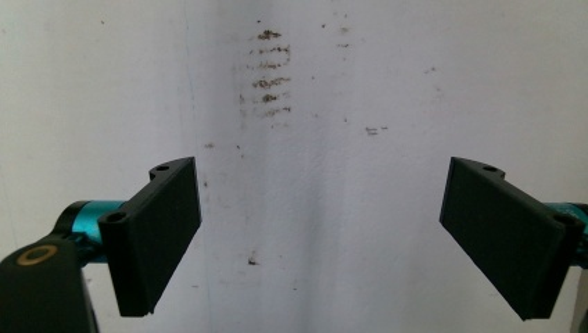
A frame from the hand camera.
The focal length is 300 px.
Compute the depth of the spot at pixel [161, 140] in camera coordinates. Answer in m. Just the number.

0.241

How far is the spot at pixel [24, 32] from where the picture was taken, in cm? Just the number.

23.6

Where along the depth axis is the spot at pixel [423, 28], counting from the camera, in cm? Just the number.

20.9

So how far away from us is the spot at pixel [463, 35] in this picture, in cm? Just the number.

20.7

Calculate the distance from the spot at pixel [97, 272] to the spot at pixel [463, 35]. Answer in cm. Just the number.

35.5

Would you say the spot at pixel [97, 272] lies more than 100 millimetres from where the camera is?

Yes.

